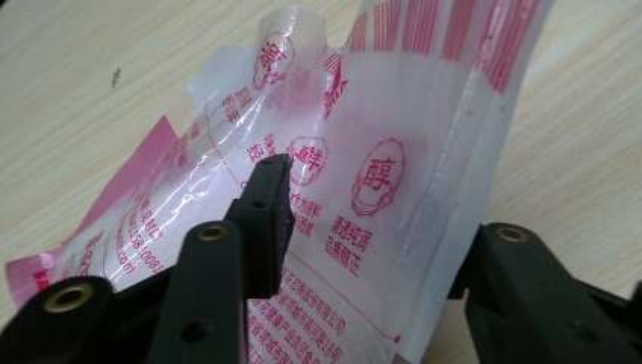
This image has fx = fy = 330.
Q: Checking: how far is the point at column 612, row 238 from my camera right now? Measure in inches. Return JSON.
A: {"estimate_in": 3.8}
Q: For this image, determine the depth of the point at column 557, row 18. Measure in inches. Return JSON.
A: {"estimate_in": 5.1}
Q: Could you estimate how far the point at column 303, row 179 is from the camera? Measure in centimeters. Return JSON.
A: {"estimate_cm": 11.6}
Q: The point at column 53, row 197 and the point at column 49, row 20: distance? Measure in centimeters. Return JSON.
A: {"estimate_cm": 18.5}
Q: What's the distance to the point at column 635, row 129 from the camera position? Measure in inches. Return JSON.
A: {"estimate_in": 4.2}
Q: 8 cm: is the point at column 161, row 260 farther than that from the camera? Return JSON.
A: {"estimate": true}
